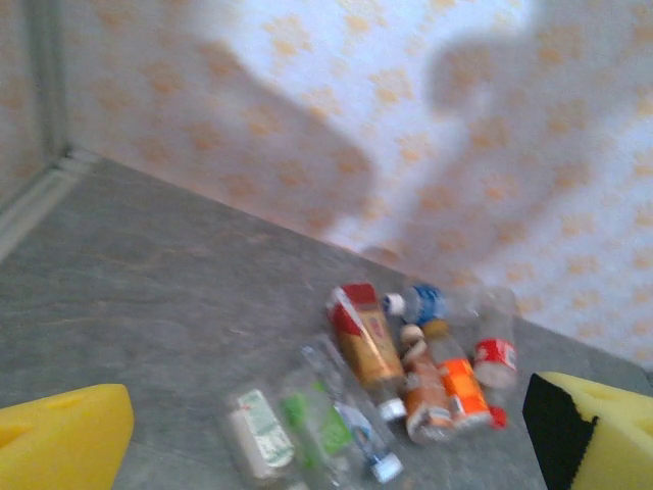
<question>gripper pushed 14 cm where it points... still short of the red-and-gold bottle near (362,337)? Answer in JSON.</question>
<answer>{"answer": true}</answer>
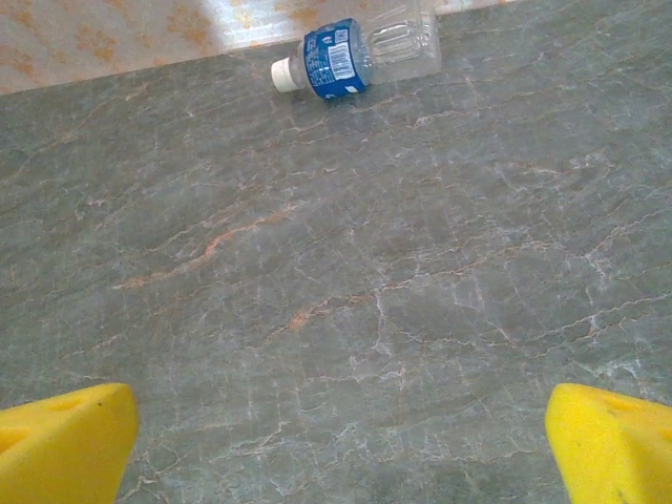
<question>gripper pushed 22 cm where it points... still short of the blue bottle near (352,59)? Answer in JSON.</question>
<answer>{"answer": true}</answer>
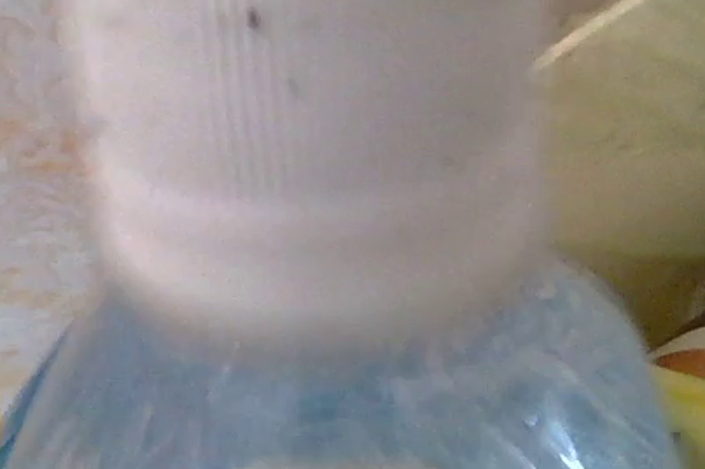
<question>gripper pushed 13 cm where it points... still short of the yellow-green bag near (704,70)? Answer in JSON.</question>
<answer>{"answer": false}</answer>
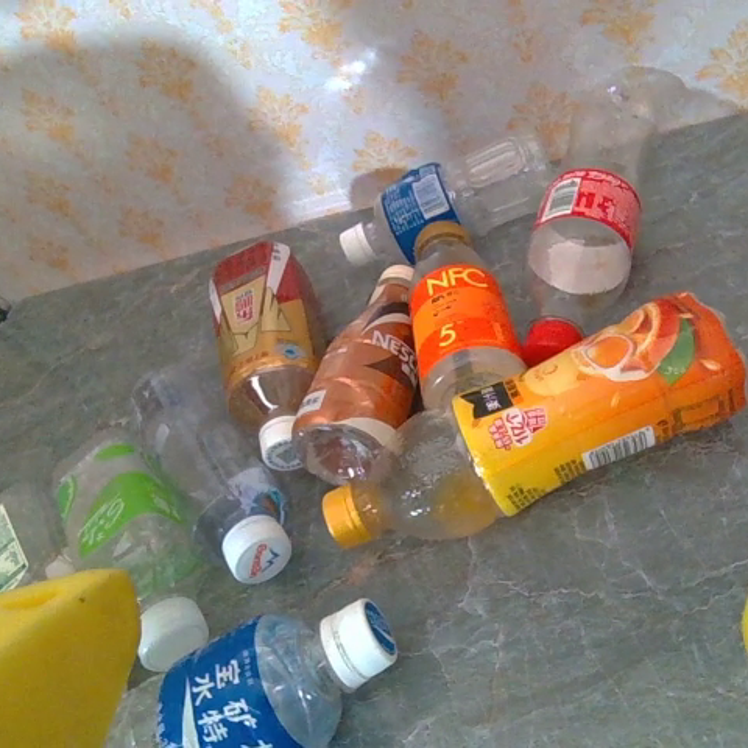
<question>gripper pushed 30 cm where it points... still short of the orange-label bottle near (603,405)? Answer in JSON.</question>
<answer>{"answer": false}</answer>
